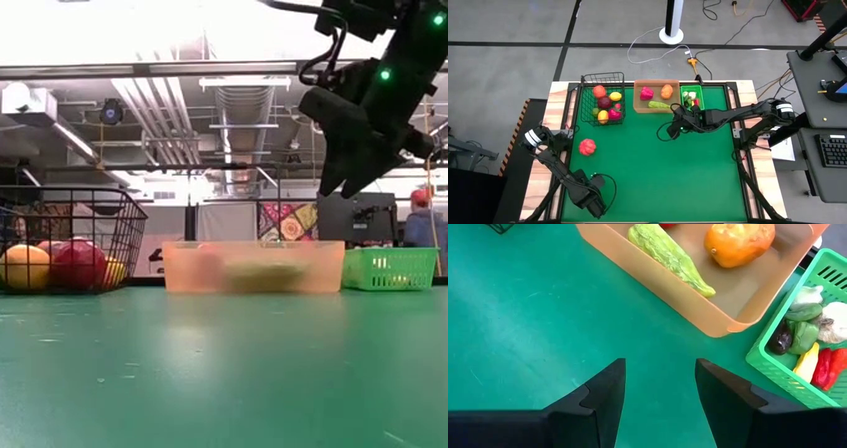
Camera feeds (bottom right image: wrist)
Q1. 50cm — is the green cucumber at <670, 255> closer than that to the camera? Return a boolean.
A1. True

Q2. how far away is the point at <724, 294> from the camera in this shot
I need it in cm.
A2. The point at <724, 294> sits about 25.5cm away.

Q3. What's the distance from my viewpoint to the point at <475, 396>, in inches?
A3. Somewhere near 8.1in.

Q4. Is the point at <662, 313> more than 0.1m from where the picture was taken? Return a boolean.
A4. True

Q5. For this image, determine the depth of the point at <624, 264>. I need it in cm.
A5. About 24.4cm from the camera.

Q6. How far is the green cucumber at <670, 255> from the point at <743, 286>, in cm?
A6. About 11.0cm apart.

